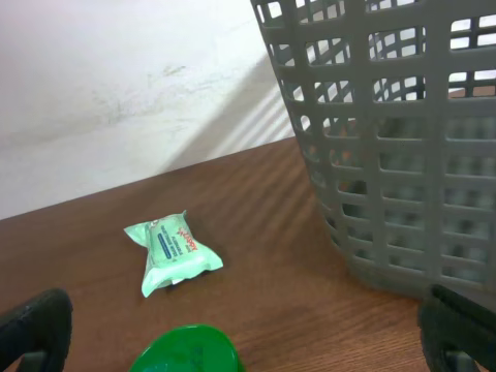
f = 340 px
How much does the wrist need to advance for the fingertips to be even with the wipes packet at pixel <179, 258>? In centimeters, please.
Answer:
about 21.4 cm
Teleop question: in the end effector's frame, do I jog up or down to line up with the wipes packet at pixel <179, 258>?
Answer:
down
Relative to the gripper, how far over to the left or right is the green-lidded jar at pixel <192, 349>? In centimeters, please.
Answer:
3.6 cm to the left
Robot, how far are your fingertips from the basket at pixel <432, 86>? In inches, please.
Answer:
about 5.2 in
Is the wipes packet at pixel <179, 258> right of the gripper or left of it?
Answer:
left
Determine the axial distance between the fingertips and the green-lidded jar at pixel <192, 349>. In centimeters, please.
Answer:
about 5.8 cm
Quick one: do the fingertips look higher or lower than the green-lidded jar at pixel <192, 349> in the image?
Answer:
higher
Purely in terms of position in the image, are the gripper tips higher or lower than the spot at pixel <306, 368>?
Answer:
higher
